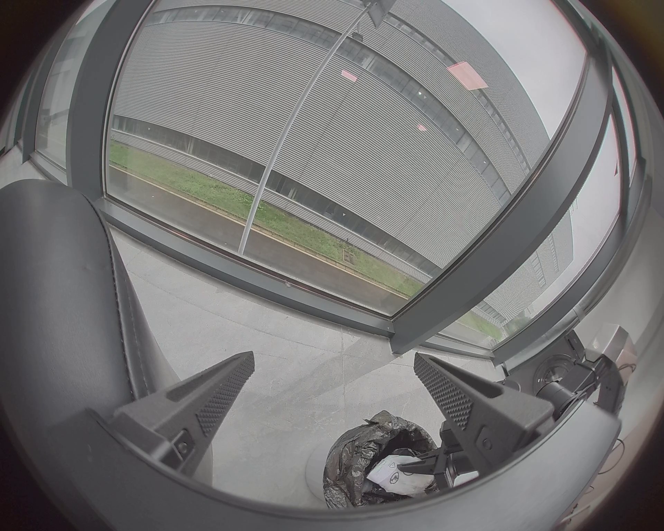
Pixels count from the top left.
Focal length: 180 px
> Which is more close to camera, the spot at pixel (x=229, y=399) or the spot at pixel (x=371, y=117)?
spot at pixel (x=229, y=399)
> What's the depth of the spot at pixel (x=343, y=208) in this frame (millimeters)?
459
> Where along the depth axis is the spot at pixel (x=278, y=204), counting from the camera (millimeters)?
440
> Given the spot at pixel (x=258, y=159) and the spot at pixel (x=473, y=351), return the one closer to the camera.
spot at pixel (x=258, y=159)
